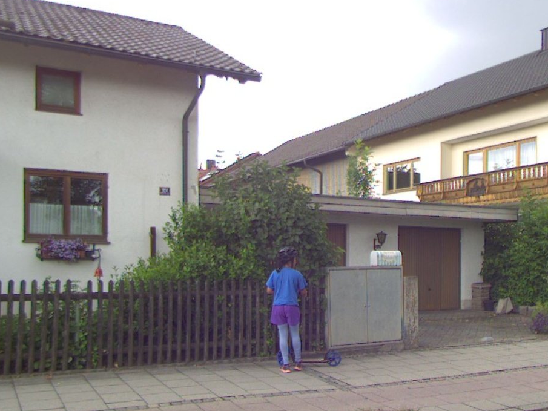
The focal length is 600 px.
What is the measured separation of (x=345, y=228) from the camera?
15.4 metres

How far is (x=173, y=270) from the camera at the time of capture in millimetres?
7715

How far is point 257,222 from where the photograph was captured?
27.2 ft

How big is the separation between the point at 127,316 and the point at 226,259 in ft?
4.81

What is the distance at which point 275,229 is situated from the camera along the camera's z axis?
27.1ft

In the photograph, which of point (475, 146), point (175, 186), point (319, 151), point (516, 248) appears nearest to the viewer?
point (175, 186)

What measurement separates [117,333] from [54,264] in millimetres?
3544

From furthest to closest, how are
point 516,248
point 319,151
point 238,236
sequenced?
point 319,151 > point 516,248 > point 238,236

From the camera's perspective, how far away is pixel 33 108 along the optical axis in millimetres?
11024

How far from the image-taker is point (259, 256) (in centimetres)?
818

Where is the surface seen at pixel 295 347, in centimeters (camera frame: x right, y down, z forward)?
(28, 172, 744)

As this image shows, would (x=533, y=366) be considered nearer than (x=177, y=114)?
Yes

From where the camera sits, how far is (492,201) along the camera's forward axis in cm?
1775

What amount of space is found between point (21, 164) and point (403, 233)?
9866 millimetres

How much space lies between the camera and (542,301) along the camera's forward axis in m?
12.4

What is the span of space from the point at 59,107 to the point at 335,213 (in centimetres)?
700

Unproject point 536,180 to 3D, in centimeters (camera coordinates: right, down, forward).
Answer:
(829, -78, 1848)

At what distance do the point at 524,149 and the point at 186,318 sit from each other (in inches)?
676

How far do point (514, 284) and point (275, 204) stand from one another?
10249 mm

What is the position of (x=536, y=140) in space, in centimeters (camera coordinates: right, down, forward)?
(903, -214, 2020)

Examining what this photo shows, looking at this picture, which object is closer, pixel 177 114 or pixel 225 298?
pixel 225 298

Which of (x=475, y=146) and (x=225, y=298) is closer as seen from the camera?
(x=225, y=298)

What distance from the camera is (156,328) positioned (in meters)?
7.38
